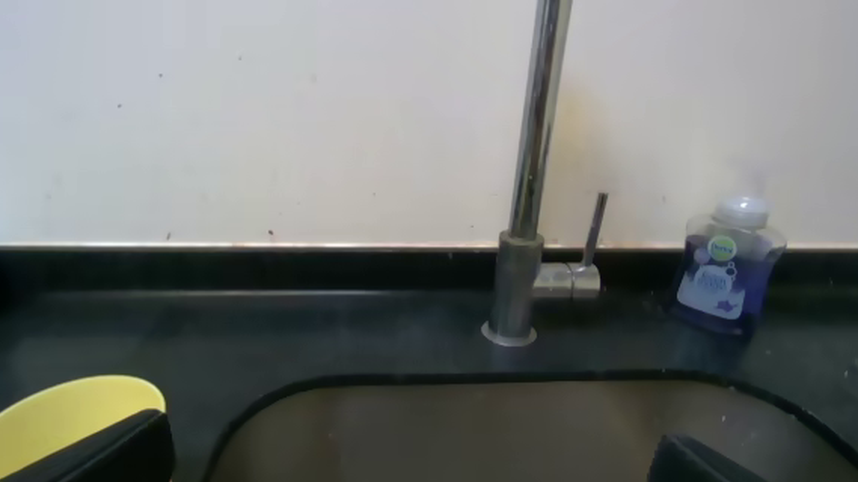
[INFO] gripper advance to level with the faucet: 0.236 metres
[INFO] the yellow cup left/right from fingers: 0.157 metres to the left
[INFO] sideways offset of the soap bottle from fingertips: 0.233 metres to the right
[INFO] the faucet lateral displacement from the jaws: 0.069 metres to the right
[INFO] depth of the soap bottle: 0.382 metres
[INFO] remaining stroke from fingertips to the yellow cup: 0.096 metres
